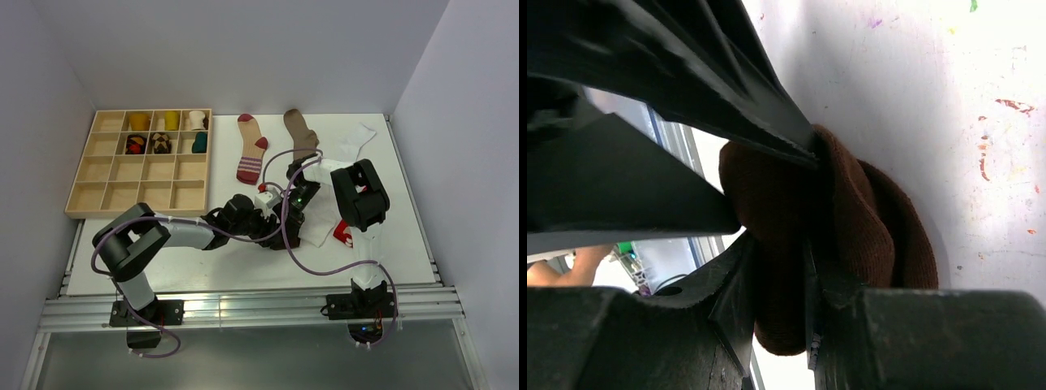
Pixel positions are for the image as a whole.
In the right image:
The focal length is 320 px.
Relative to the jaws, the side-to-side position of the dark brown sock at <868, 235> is 30mm to the right.
